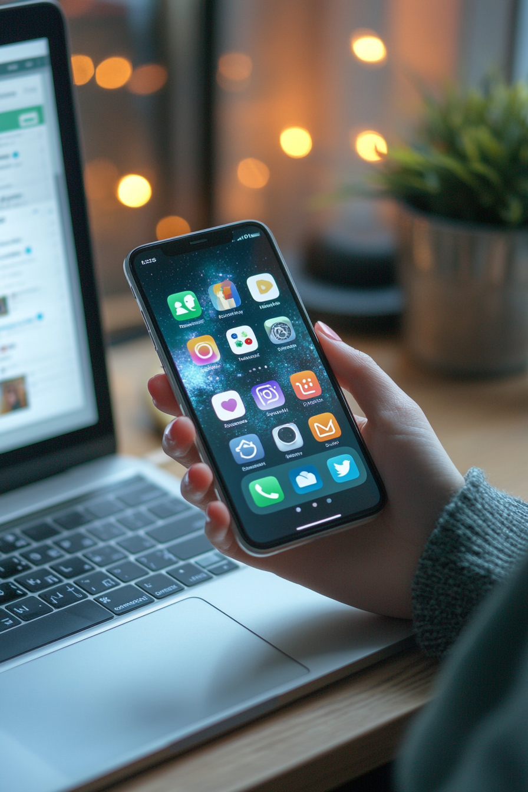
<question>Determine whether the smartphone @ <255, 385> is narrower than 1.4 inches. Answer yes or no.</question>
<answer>No</answer>
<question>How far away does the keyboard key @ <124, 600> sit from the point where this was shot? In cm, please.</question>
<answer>The keyboard key @ <124, 600> sits about 51.9 centimeters away.</answer>
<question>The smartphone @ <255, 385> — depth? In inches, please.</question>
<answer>Maybe 20.5 inches.</answer>
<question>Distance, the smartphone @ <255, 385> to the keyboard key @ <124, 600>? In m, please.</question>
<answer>Best guess: 0.110 meters.</answer>
